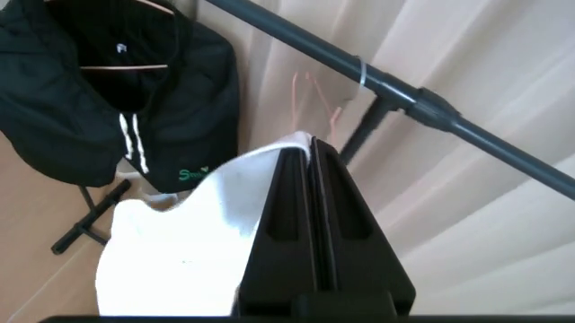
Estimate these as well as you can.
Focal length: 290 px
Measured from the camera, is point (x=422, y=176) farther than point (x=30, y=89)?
Yes
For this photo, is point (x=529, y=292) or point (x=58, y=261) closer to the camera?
Point (x=529, y=292)
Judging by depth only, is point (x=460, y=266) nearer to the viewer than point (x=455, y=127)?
No
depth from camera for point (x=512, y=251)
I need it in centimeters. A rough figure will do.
79 cm
